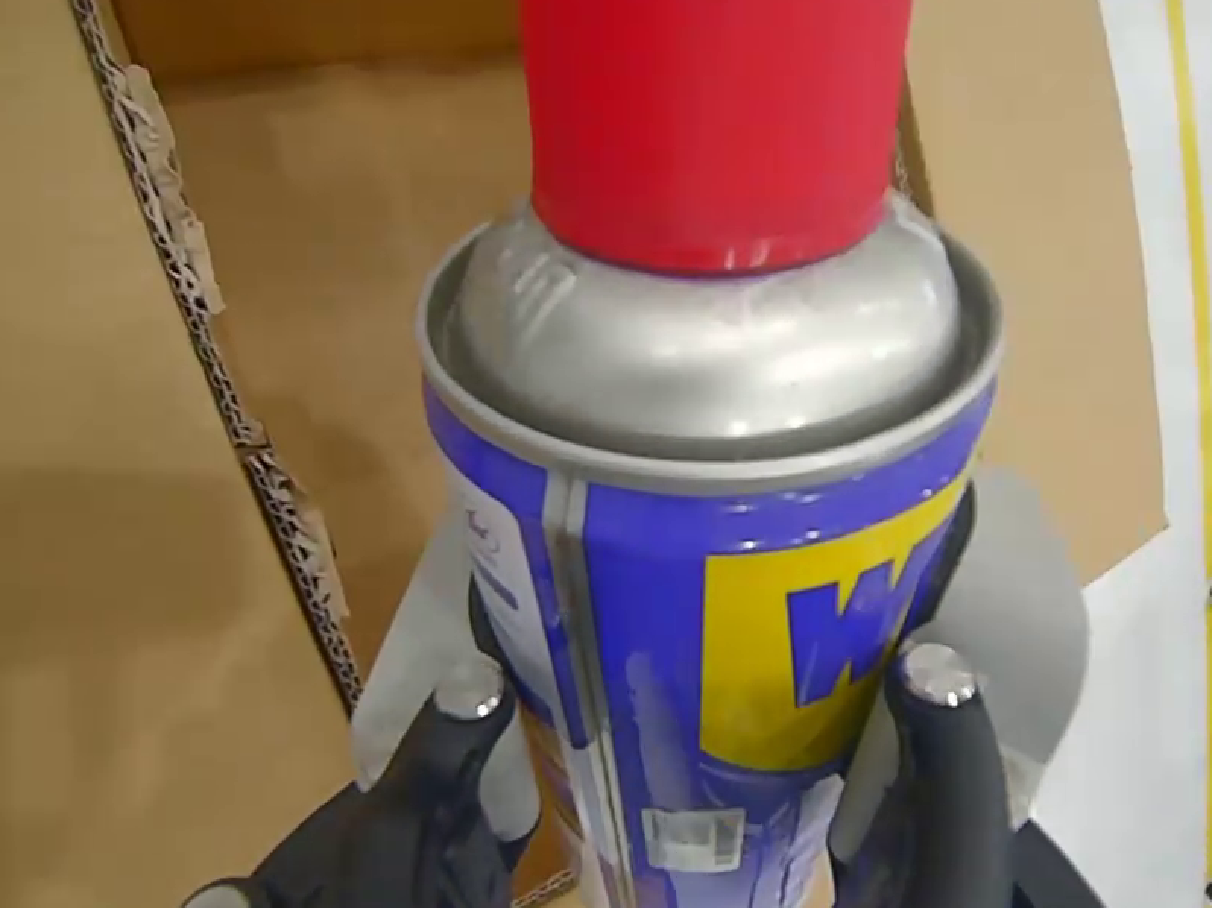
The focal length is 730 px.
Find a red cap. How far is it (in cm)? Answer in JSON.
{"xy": [710, 0], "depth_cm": 5.4}
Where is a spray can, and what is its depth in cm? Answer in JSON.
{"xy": [710, 378], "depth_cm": 6.5}
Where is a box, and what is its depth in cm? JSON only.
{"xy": [63, 318], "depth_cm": 14.4}
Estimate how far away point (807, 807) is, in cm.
10.8
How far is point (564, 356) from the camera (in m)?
0.069
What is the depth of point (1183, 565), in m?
1.944
